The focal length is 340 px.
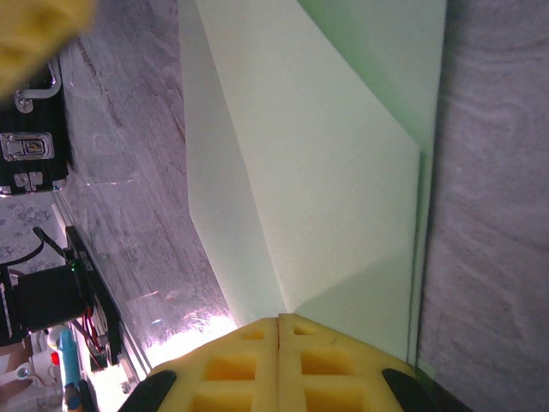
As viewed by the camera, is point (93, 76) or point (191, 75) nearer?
point (191, 75)

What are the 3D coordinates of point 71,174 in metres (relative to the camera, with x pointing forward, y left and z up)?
(0.379, 0.233, 0.036)

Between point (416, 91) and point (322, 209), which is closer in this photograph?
point (416, 91)

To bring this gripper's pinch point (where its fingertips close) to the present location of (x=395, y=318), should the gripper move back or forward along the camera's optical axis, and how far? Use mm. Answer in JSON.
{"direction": "back", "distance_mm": 25}

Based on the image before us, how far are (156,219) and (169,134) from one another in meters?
0.053

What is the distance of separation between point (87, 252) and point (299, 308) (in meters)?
0.372

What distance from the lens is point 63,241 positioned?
53.0 cm

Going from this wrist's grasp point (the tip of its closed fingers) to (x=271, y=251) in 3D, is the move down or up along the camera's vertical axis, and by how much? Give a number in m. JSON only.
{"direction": "up", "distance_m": 0.022}

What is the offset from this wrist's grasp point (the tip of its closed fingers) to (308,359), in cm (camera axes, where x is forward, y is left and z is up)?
(-2.3, -0.6, 0.3)

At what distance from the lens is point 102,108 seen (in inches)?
8.68

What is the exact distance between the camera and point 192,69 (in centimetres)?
11.6

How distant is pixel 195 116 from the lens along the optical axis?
12.0cm

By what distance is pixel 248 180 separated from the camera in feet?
0.331

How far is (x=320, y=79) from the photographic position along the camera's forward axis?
2.84 inches

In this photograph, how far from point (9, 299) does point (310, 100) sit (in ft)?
1.280

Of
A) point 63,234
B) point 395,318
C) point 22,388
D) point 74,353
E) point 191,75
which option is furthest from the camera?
point 22,388

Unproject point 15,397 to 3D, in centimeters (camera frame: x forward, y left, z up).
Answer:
(111.3, 87.1, -64.0)

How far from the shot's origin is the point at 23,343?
0.333m

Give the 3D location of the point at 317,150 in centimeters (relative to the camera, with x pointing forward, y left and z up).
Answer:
(7.6, -1.0, 1.3)

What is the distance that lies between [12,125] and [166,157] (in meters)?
0.260

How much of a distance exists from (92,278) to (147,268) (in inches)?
7.41

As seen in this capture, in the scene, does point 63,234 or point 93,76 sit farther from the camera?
point 63,234

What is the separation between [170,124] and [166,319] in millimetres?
114

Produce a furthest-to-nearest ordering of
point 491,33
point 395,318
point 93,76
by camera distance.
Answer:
1. point 93,76
2. point 395,318
3. point 491,33

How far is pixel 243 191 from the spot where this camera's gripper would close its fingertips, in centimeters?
4.3

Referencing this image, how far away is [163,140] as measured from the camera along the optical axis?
0.488ft

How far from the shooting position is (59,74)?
31.4 centimetres
